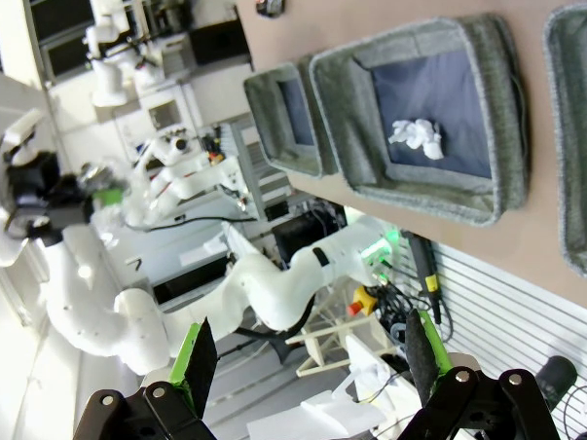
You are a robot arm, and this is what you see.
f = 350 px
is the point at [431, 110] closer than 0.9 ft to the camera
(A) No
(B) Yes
A
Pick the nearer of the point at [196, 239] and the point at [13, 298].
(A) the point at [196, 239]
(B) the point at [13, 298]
B
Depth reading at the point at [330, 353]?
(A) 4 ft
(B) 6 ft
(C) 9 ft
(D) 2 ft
C
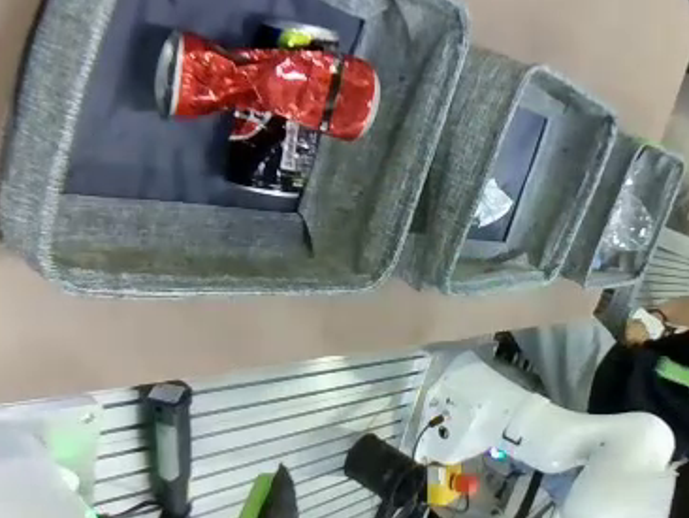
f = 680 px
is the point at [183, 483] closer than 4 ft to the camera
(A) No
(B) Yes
B
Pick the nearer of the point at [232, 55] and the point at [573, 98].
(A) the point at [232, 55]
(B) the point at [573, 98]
A
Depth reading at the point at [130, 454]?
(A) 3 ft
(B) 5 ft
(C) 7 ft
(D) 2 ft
D
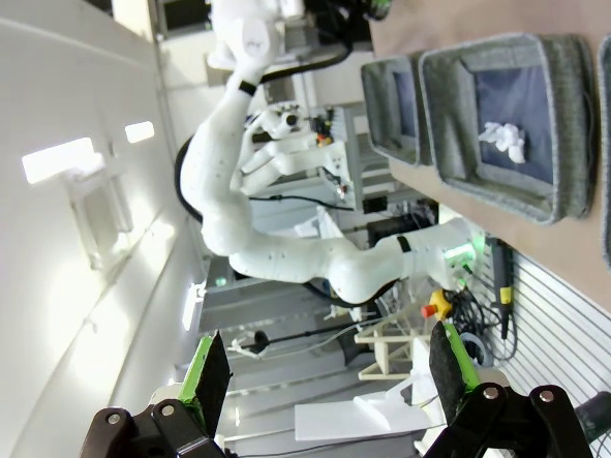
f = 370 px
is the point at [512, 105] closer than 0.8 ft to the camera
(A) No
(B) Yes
A
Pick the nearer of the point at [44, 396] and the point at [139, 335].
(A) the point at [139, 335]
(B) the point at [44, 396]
B
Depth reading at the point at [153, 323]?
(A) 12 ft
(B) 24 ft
A
